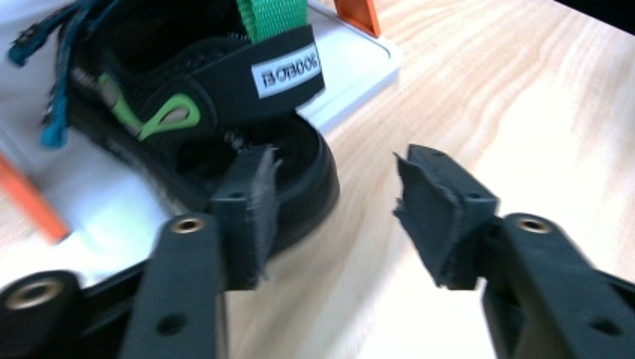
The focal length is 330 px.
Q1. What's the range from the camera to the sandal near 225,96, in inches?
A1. 4.7 inches.

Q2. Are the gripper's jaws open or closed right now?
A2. The gripper is open.

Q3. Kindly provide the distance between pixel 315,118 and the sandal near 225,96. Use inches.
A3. 3.2 inches.

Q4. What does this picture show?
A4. A black gripper reaches toward a dark shoe or sandal with a labelled strap, which rests on a white surface with orange parts above a light wood-grain table.

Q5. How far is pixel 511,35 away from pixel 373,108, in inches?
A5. 7.8 inches.

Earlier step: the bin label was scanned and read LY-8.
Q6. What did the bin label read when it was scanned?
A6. The bin label read LY-8.

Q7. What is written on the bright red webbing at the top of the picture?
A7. The webbing at the top is green, not red, and no writing can be seen on it.

